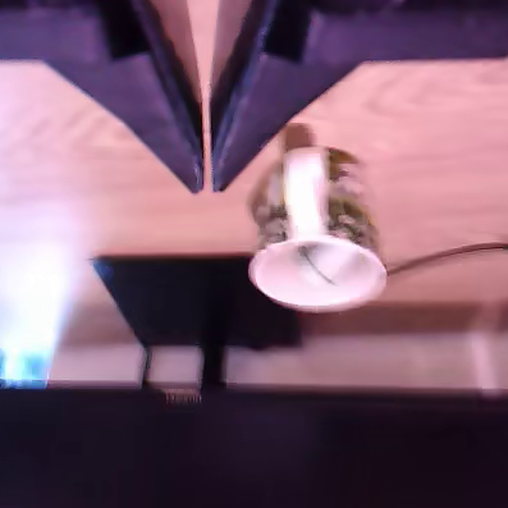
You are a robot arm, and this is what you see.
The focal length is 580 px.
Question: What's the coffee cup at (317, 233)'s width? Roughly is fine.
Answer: Around 7 centimeters, I'd say.

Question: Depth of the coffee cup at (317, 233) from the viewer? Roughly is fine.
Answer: Maybe 34 centimeters.

